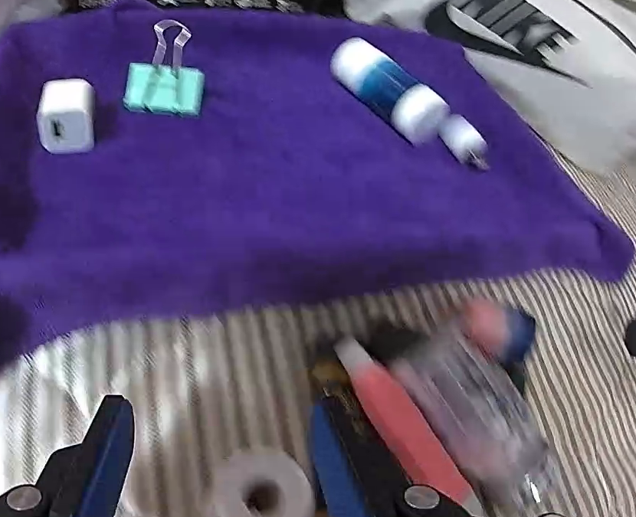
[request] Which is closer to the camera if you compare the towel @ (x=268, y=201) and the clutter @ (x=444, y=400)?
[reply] the clutter
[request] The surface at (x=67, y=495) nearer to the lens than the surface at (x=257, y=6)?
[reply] yes
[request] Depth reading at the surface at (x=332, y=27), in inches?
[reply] 13 in
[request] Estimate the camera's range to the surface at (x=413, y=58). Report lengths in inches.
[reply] 14 in
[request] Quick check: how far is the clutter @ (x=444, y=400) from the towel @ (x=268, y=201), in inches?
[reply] 5 in
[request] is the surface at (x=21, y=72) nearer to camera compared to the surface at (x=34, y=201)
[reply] no
